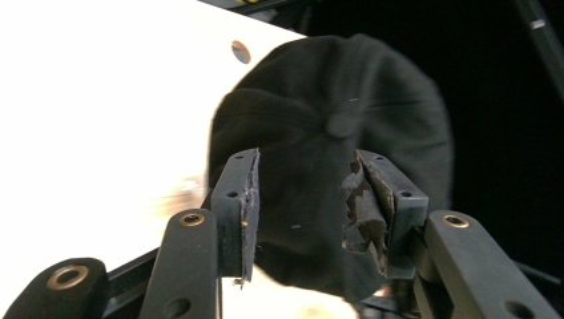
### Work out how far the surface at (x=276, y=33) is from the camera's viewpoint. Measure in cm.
60.5 centimeters

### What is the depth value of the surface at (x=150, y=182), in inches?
13.2 inches

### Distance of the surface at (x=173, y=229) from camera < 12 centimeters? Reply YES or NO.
YES

